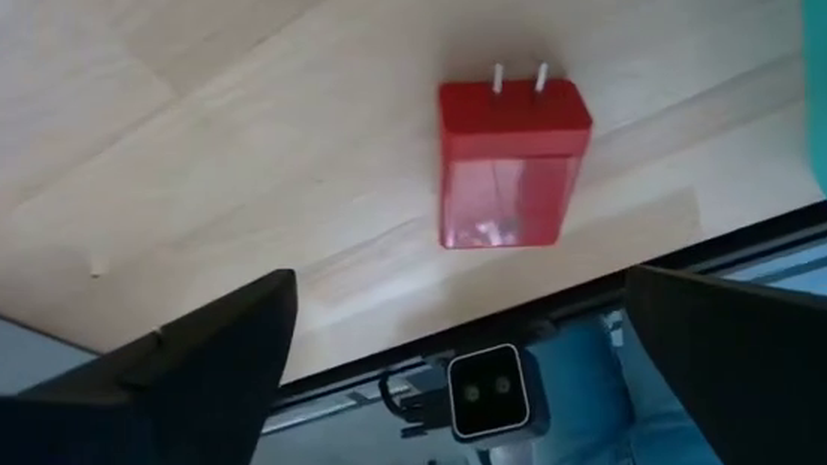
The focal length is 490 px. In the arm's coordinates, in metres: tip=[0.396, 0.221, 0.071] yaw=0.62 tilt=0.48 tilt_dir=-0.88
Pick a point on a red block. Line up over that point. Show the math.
Red block: at (516, 132)
Spot straight below the gripper: (452, 136)
Offset right in the picture ~ 0.019 m
Offset up in the picture ~ 0.002 m
Picture right, in the arm's axes = (cos(yaw), sin(yaw)) = (cos(0.62), sin(0.62)) = (0.814, 0.581)
Picture up, in the arm's axes = (-sin(yaw), cos(yaw)) = (-0.581, 0.814)
Move = offset right * picture right + offset up * picture up = 0.019 * (0.814, 0.581) + 0.002 * (-0.581, 0.814) = (0.014, 0.013) m
Target = tip + move = (0.396, 0.221) + (0.014, 0.013) = (0.410, 0.234) m
Length of the move = sqrt(0.014**2 + 0.013**2) = 0.019 m
Lined up to begin with (within 0.02 m)? 0.019 < 0.02, so yes
